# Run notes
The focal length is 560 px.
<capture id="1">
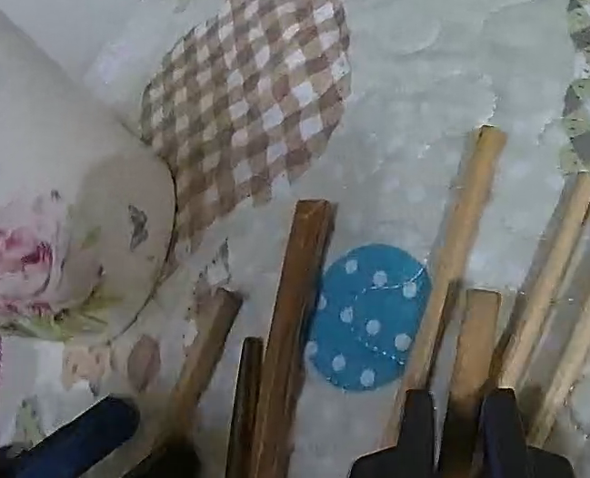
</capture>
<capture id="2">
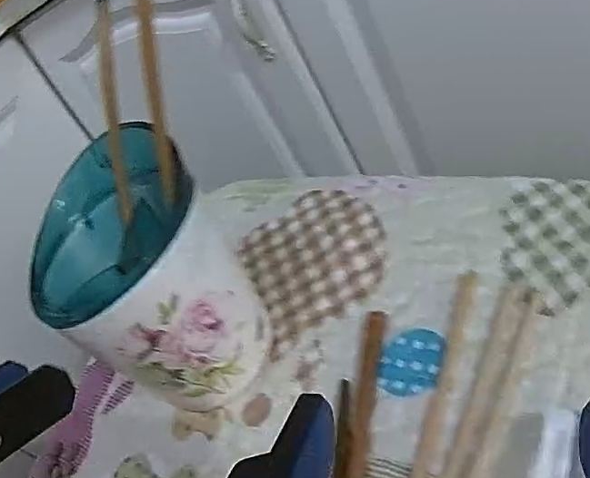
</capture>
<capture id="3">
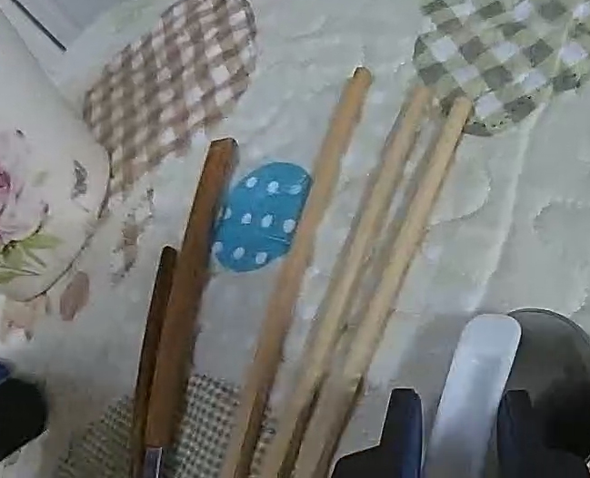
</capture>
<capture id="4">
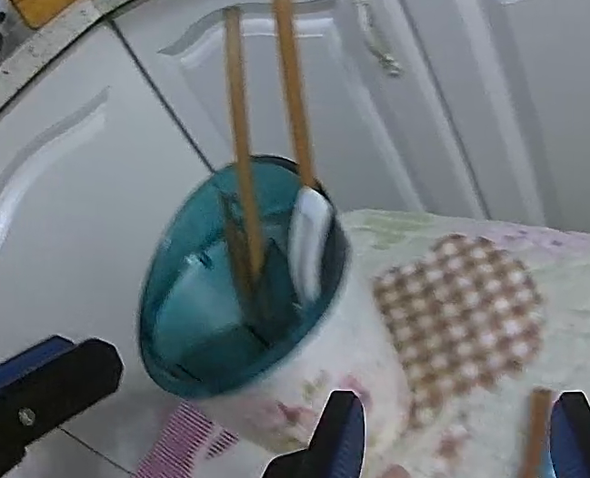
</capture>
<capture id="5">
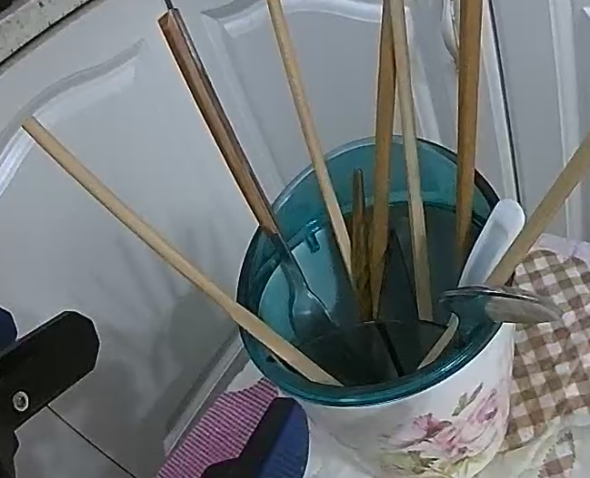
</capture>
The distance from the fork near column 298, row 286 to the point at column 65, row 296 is 51.3cm.
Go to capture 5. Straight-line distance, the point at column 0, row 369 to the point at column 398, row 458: 16.5cm.
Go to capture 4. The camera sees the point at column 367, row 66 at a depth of 57.2cm.
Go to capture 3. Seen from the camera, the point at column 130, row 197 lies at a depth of 23.6cm.
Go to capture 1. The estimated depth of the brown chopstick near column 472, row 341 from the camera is 12.3cm.
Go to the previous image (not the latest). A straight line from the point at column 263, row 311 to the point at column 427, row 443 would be 11.3cm long.
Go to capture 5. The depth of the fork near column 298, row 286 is 26.6cm.
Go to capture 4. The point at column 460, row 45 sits 49.0cm from the camera.
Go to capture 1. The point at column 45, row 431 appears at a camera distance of 23.6cm.
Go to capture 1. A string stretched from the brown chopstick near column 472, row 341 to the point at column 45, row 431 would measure 20.8cm.
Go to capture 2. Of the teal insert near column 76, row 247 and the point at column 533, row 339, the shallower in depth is the point at column 533, row 339.
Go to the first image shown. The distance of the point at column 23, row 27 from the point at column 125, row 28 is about 44.6cm.
